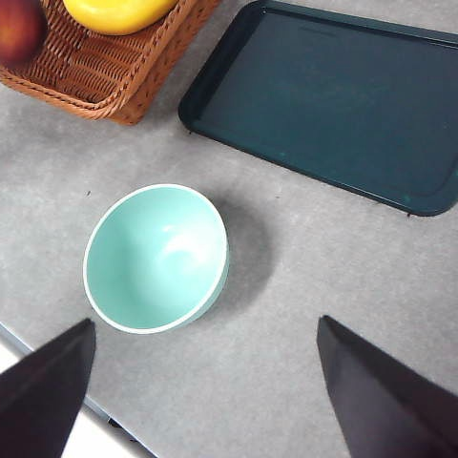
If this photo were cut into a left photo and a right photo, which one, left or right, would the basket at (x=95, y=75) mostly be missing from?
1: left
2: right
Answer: 2
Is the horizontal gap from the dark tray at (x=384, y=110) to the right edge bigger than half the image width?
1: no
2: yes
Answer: 1
